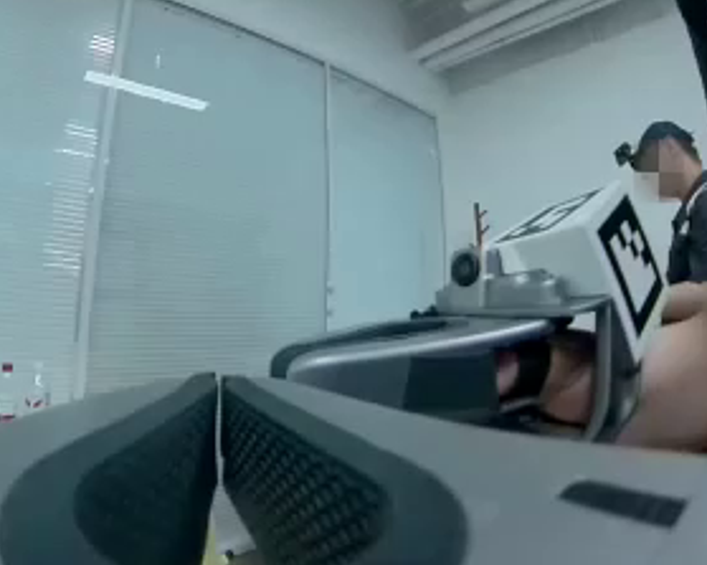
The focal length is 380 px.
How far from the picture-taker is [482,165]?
2.64 meters

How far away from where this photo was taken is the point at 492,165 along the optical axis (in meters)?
2.61

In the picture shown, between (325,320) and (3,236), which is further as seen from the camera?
(325,320)

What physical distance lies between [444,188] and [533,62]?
43.79 inches

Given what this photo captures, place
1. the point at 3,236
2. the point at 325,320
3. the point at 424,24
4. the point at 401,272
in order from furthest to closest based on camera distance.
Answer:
1. the point at 424,24
2. the point at 401,272
3. the point at 325,320
4. the point at 3,236

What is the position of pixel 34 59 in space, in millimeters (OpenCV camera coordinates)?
(-1063, -749, 847)

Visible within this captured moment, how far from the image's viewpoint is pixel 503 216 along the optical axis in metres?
2.56

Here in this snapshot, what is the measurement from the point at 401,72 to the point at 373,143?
674mm

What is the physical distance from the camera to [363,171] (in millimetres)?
2066

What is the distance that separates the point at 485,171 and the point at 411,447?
9.210 feet

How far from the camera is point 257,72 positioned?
154.2 centimetres

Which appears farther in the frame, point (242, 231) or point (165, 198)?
point (242, 231)

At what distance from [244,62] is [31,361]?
4.968ft

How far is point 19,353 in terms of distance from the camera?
0.93 metres

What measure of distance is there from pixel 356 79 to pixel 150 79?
124.2cm

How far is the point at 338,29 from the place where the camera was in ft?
6.39

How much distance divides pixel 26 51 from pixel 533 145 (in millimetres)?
2849

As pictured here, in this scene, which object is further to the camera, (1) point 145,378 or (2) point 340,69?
(2) point 340,69

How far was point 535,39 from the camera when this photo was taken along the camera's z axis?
8.064 ft

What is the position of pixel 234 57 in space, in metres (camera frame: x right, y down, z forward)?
(-0.482, -1.001, 1.451)

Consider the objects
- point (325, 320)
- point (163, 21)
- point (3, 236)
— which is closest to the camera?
point (3, 236)

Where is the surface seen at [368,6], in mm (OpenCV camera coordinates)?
(215, -1766, 2167)

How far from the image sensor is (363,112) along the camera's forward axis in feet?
6.81
